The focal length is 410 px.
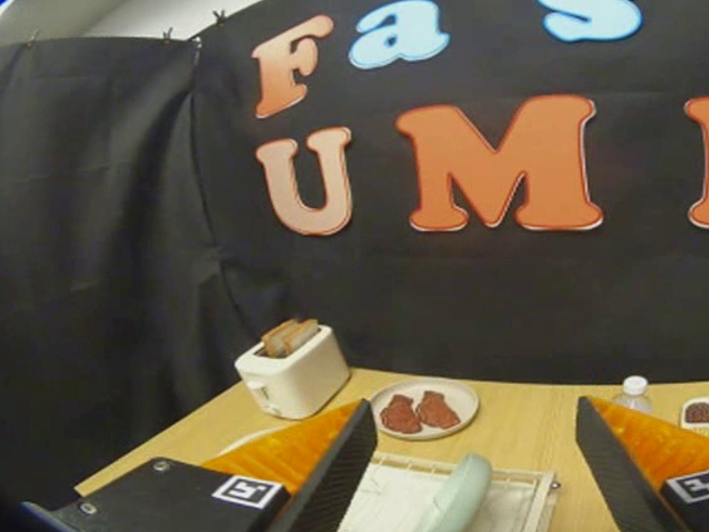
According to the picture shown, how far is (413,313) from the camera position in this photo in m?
0.80

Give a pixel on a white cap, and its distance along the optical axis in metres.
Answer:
(634, 389), 0.385 metres

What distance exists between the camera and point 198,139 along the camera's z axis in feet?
3.23

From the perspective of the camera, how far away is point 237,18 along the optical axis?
2.637 feet

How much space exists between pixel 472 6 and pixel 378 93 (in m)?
0.25

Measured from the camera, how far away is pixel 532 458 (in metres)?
0.50

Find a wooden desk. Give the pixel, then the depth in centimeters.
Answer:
[546, 424], 56.4 centimeters

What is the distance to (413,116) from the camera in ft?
2.17

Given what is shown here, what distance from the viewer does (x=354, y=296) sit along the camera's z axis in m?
0.86

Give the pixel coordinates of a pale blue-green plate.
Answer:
[448, 508]

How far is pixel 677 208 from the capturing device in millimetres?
482

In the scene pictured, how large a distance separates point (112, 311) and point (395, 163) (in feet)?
2.76

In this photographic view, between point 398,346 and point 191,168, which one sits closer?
point 398,346

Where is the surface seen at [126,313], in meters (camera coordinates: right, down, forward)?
(-0.631, 0.139, 0.986)

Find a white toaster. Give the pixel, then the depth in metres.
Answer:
[293,370], 0.682 metres

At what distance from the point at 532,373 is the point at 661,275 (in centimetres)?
32.5

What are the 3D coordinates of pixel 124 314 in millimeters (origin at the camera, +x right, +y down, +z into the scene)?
(-635, 143, 985)

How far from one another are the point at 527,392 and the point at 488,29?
73.2cm

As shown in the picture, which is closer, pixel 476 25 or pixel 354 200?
pixel 476 25

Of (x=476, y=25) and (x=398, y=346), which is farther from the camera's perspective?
(x=398, y=346)

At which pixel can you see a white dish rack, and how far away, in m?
(515, 525), 0.390 m

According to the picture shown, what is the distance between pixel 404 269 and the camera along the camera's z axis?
0.77 meters
